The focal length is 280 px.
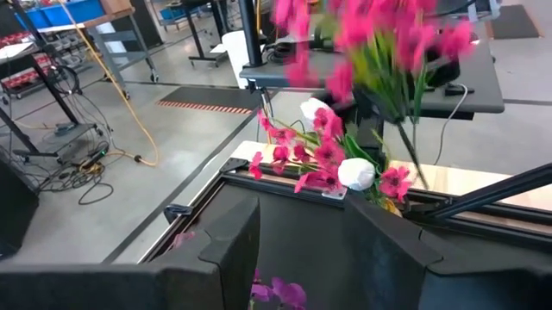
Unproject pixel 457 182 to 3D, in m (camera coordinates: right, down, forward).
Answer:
(0.391, 0.055, 0.605)

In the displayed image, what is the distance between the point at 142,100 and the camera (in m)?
4.00

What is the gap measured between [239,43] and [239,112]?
0.81m

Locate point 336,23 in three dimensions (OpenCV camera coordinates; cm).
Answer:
(4.4, -10.1, 21.0)

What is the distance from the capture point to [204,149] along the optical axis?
2632mm

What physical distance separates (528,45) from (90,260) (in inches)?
183.23

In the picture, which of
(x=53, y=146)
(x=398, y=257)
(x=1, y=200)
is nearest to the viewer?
(x=398, y=257)

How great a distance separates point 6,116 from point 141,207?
1.76m

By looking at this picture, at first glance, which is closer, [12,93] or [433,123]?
[433,123]

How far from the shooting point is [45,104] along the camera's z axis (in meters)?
4.25

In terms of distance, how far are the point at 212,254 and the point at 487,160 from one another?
2288 millimetres

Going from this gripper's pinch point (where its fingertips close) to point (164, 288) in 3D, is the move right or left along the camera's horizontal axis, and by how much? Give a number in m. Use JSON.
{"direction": "left", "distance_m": 0.025}

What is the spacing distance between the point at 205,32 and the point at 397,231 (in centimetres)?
599.1

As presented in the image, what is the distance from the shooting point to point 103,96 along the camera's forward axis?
4455mm

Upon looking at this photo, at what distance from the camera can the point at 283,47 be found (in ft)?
3.42

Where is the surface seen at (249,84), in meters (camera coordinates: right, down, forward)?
(-0.110, -0.280, 1.071)

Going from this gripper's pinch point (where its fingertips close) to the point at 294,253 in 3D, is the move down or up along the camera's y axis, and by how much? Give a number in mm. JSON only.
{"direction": "down", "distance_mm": 170}

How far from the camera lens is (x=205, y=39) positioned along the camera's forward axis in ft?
17.61

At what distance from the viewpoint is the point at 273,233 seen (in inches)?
23.58

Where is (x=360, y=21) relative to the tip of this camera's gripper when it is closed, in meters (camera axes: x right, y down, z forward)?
(0.051, -0.119, 0.095)

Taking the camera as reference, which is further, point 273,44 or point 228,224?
point 273,44

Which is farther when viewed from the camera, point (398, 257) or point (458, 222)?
point (458, 222)

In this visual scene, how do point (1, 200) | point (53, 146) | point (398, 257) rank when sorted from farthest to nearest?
point (53, 146), point (1, 200), point (398, 257)

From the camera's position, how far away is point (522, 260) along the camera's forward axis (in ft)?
1.51

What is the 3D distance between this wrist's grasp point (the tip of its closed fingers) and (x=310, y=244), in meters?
0.48

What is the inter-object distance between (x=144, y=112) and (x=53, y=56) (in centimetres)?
108.9

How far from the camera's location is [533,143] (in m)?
1.90
